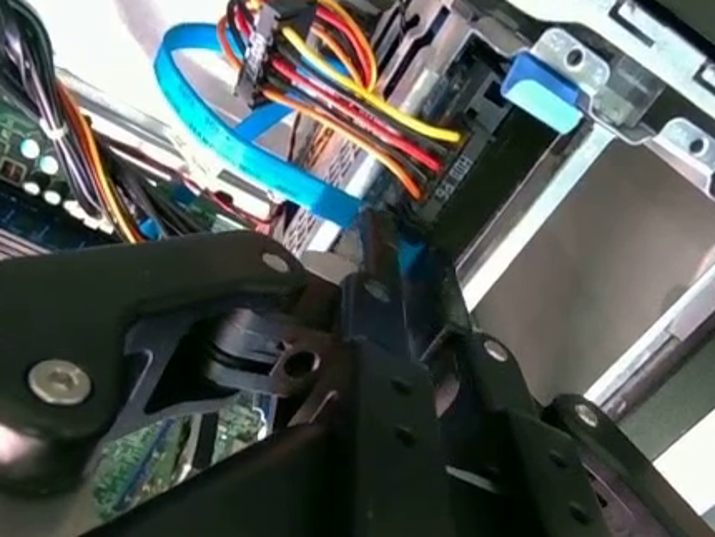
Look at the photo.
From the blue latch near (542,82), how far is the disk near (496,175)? 2.6 cm
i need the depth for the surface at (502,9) 13.8 cm
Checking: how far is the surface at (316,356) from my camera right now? 11.5 cm
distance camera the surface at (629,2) 12.1 cm
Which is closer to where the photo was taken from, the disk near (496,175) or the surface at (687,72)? the surface at (687,72)
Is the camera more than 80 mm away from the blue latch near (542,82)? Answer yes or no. yes
